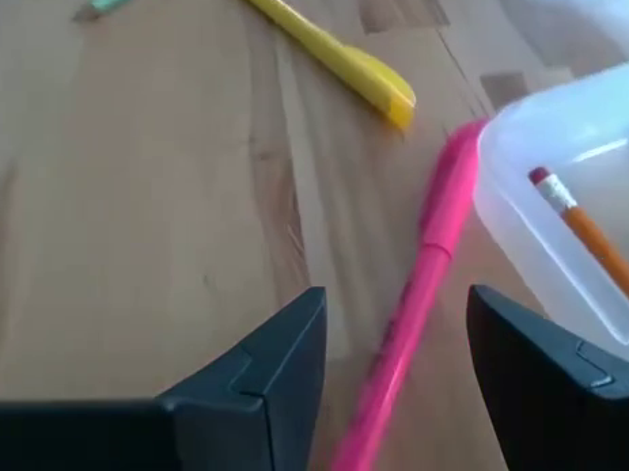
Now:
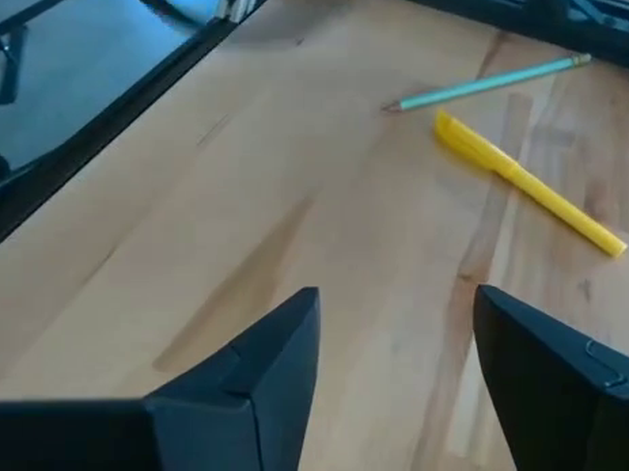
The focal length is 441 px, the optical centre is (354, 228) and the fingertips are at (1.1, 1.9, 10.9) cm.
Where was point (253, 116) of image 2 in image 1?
out of view
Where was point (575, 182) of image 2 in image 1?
out of view
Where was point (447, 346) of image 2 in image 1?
[272, 237]
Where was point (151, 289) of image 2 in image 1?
out of view
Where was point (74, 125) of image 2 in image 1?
out of view
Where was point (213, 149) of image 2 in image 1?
out of view
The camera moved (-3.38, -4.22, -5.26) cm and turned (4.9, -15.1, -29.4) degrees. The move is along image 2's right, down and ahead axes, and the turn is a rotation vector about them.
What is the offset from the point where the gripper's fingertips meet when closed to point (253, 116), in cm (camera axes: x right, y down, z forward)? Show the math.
Match in image 1: out of view, so can't triangulate
Estimated depth ≈ 28.2 cm
Right of the camera = (x − centre x) × depth ÷ focal length = (253 − 354) × 28.2 ÷ 441 = -6.5 cm
Down from the camera = (y − centre y) × depth ÷ focal length = (116 − 228) × 28.2 ÷ 441 = -7.2 cm
From the fingertips = (right, down, depth) − fingertips = (-6.5, -7.2, 28.2) − (1.1, 1.9, 10.9) = (-7.6, -9.1, 17.3) cm
If I closed now, would that point be between the fingertips? no
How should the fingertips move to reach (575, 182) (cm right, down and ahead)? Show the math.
Match in image 1: out of view, so can't triangulate
Estimated depth ≈ 27.3 cm
Right of the camera = (x − centre x) × depth ÷ focal length = (575 − 354) × 27.3 ÷ 441 = 13.7 cm
Down from the camera = (y − centre y) × depth ÷ focal length = (182 − 228) × 27.3 ÷ 441 = -2.8 cm
From the fingertips = (right, down, depth) − fingertips = (13.7, -2.8, 27.3) − (1.1, 1.9, 10.9) = (12.6, -4.7, 16.4) cm
If I closed now, would that point be between the fingertips? no
